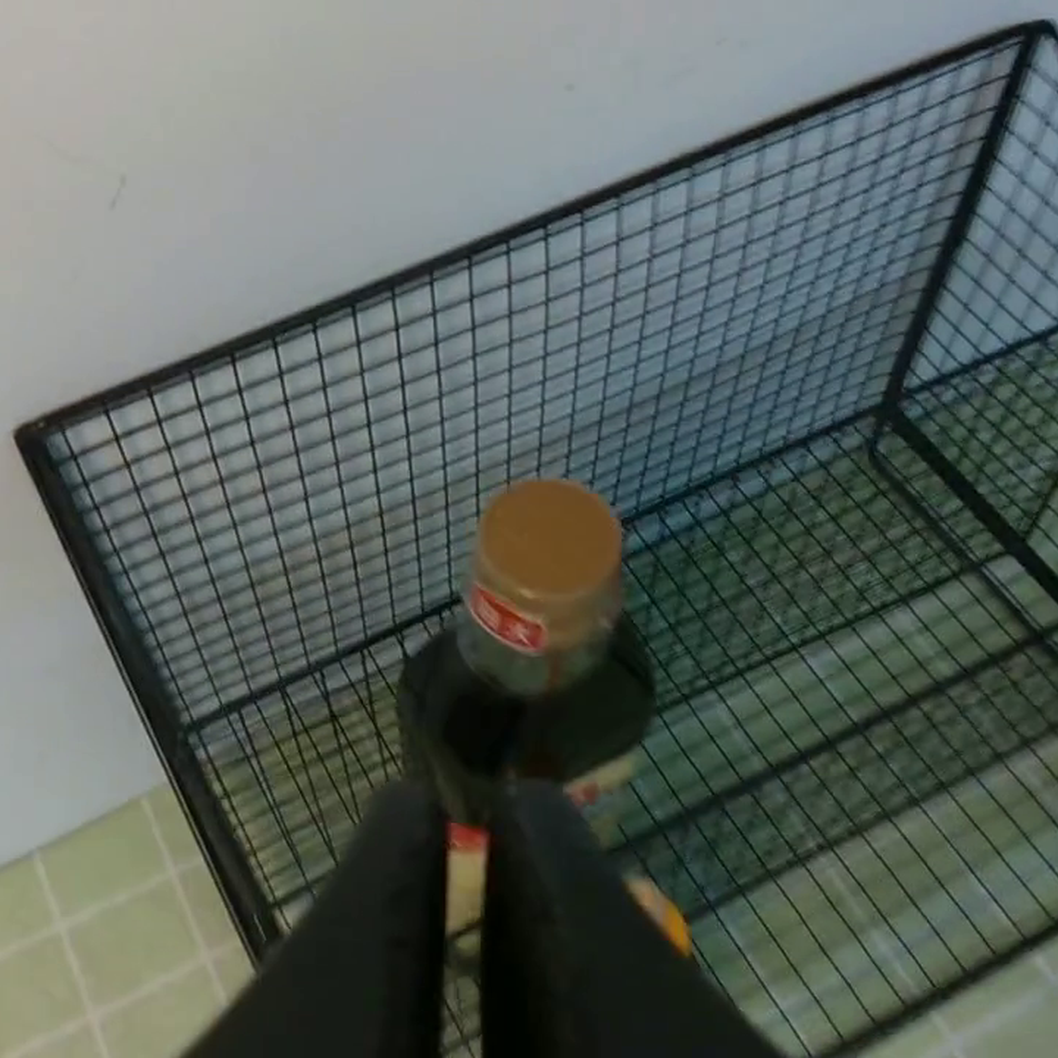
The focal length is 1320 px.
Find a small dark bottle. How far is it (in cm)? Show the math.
Position in the image: (528, 685)
Edges: (400, 726), (650, 673)
Size in pixels = √((650 - 400)² + (726 - 673)²) = 256 px
Actual size ≈ 6.6 cm
Distance from the camera = focal length × actual size / size in pixels = 1320 × 6.6 / 256 = 34.0 cm
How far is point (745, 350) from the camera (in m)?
0.53
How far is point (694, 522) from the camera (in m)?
0.63
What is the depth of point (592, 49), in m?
0.37
